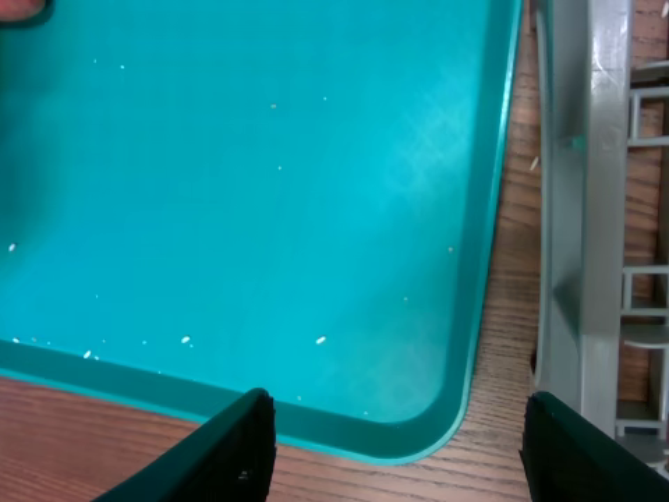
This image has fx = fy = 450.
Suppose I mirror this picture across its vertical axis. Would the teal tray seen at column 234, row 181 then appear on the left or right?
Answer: right
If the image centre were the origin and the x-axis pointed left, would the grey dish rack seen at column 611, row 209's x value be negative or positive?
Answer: negative
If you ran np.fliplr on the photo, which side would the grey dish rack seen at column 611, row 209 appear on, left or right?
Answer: left
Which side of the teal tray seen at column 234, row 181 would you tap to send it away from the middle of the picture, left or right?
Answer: right
